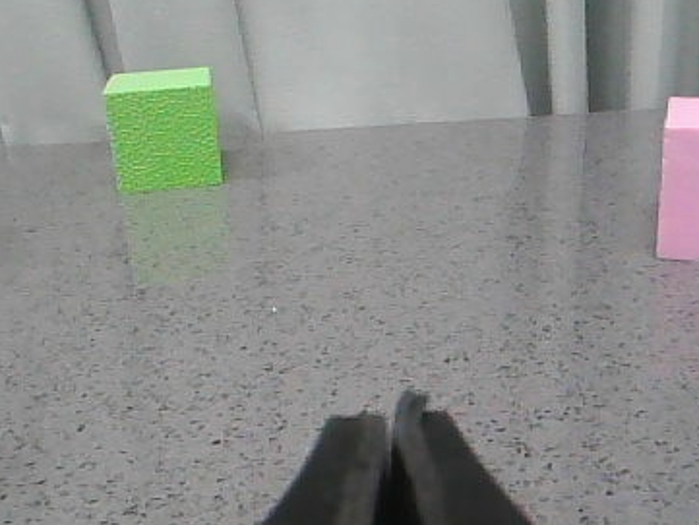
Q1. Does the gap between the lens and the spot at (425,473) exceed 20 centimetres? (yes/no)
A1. No.

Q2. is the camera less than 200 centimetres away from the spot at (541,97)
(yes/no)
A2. Yes.

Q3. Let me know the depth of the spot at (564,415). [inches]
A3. 11.9

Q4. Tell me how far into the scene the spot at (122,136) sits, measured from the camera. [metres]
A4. 0.554

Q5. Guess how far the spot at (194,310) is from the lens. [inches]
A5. 15.8

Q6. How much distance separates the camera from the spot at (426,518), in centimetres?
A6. 9.0

